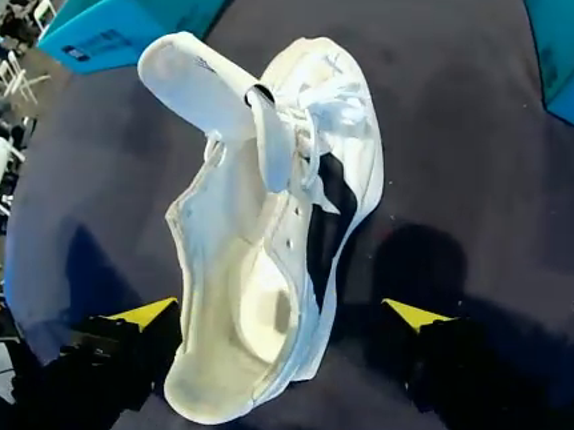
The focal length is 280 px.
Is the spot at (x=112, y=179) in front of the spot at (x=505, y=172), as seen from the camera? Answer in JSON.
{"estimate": false}

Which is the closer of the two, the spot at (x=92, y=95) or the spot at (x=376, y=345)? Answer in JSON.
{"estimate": "spot at (x=376, y=345)"}

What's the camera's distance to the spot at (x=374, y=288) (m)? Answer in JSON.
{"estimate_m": 0.205}

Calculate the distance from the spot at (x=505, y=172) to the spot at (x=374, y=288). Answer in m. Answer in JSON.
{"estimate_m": 0.148}

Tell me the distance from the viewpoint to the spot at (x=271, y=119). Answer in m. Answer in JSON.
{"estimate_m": 0.086}

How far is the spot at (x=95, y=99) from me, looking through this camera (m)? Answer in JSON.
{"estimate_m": 0.381}

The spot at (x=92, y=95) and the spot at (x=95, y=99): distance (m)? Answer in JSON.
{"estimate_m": 0.023}

